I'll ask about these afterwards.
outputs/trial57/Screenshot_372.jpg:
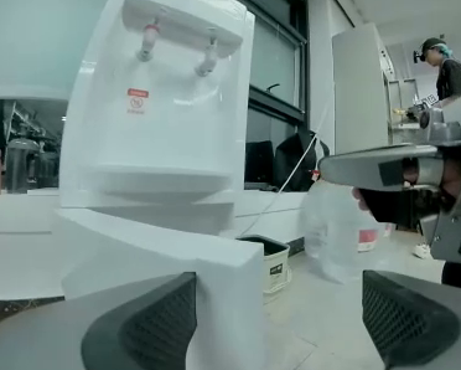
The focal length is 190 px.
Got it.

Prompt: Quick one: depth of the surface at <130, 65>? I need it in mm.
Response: around 278mm

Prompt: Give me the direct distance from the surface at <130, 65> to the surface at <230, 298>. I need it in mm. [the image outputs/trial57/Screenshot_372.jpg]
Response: around 360mm

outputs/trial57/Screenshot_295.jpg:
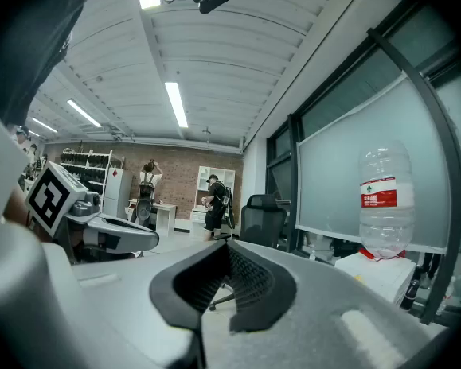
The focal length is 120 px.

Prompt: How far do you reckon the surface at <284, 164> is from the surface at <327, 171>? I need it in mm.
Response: around 931mm

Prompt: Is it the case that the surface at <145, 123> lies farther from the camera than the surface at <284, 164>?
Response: yes

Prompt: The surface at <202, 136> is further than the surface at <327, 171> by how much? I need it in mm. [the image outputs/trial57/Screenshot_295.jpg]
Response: around 2108mm

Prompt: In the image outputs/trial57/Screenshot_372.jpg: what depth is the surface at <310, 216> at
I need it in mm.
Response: around 975mm

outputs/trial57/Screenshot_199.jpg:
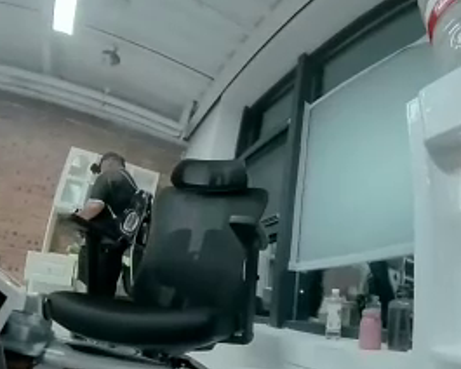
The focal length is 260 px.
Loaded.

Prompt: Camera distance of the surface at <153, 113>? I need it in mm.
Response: around 3254mm

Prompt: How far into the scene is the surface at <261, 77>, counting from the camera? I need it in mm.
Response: around 2541mm

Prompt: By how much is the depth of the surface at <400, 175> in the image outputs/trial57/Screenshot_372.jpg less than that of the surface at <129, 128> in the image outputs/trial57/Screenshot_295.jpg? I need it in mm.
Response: 2522mm

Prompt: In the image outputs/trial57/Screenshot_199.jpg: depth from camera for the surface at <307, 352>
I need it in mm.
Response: around 745mm

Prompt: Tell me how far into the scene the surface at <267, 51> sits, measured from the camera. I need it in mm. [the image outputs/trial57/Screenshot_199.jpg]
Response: around 2283mm

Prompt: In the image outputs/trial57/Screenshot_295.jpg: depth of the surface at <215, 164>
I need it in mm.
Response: around 3371mm

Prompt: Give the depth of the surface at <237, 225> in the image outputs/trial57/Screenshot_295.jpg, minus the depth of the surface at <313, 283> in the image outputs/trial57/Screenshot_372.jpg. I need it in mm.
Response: 2517mm

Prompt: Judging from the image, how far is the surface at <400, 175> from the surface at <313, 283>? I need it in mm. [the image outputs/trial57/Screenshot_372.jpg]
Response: around 751mm

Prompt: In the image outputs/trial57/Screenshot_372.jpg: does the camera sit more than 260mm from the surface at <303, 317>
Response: yes

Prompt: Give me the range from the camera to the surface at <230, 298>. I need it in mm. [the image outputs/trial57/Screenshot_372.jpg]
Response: around 83mm

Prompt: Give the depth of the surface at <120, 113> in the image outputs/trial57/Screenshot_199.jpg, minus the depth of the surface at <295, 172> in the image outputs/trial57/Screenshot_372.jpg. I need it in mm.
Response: 2113mm

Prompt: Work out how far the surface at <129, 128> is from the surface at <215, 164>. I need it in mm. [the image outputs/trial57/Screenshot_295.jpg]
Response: around 2754mm

